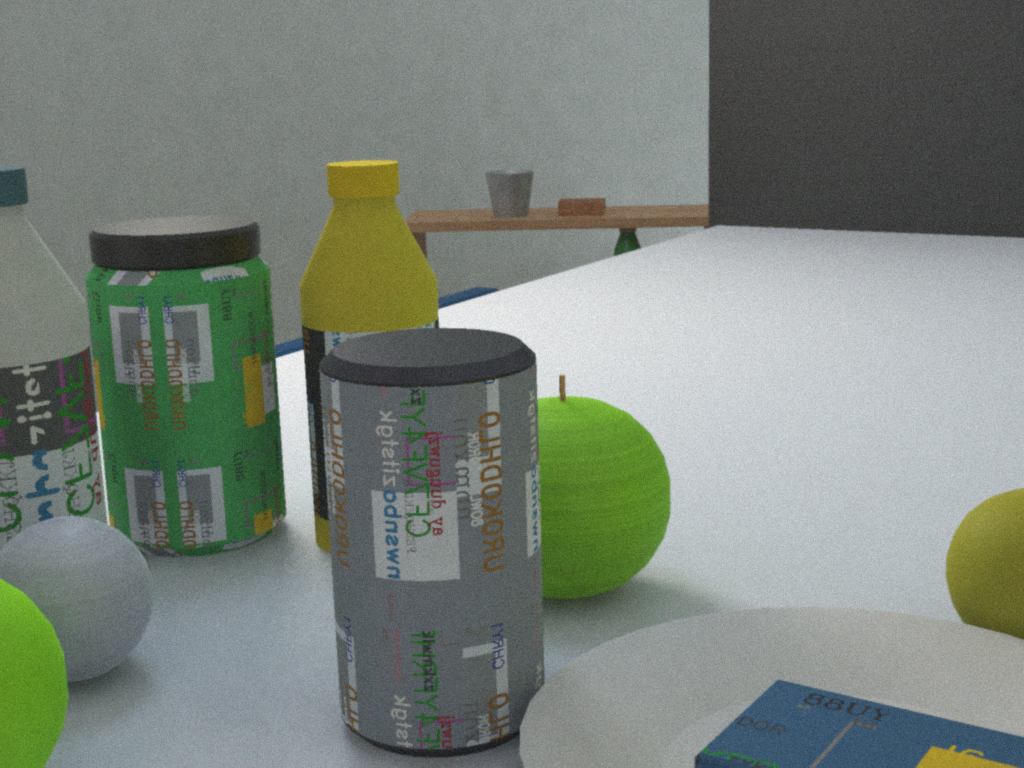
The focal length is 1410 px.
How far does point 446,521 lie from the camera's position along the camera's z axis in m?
0.408

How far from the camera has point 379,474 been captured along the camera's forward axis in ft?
1.337

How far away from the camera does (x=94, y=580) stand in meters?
0.466

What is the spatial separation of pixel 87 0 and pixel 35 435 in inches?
142.34

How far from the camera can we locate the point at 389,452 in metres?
0.405

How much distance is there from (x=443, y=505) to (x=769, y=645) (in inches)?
5.34

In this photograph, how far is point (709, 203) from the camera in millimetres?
1671

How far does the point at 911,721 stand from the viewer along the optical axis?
0.265 metres

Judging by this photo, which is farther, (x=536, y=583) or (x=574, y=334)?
(x=574, y=334)

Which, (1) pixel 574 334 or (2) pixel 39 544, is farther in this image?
(1) pixel 574 334

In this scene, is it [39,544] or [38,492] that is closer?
[39,544]

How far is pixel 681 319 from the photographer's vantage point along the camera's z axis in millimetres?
1105

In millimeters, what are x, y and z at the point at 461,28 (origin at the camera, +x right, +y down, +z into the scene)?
(-168, -1185, 4699)

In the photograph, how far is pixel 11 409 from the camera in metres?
0.515

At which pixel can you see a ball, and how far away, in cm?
[83,589], 46.4 cm

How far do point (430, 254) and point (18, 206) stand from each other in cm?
425.2

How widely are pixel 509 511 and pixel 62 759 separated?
16.0cm

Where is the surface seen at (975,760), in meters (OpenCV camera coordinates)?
(0.082, 0.067, 0.250)
